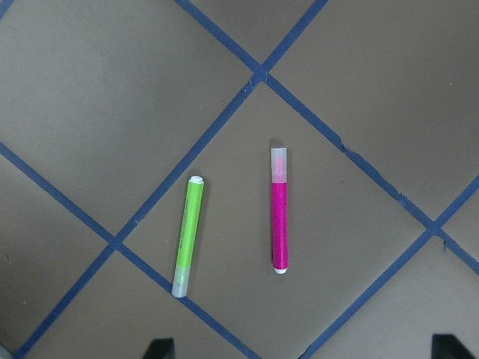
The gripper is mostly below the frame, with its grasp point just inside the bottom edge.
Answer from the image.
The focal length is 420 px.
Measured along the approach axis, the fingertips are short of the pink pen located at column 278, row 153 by 10.5 in.
